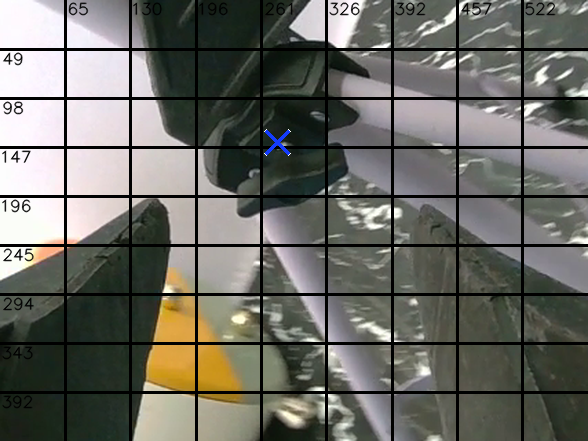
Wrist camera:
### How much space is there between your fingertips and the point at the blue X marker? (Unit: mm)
34

